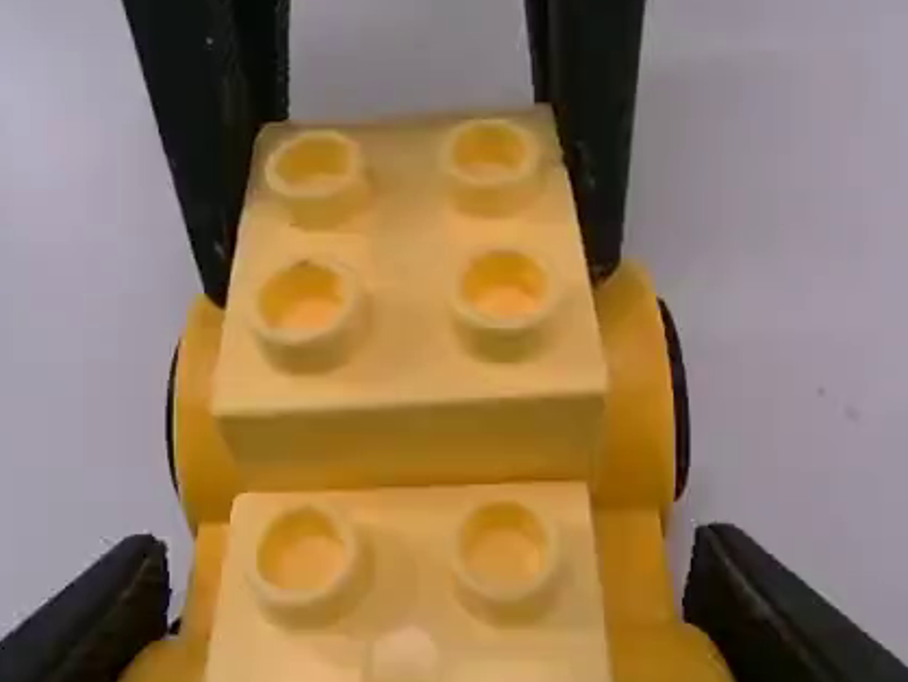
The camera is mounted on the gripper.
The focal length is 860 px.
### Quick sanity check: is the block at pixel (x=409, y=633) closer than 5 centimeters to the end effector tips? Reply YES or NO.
YES.

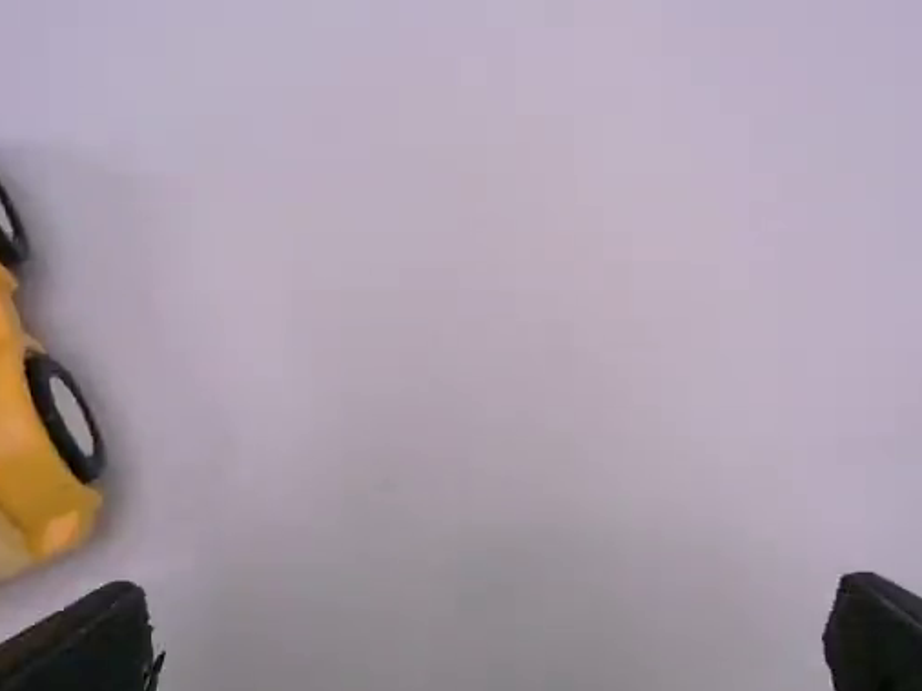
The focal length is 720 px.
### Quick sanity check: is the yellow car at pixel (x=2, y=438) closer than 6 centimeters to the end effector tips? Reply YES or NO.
NO.

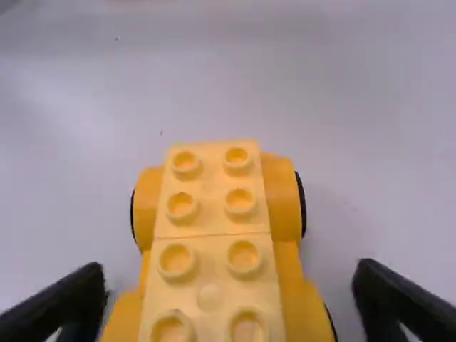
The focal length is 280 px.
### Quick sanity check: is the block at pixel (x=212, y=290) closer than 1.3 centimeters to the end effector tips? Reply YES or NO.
NO.

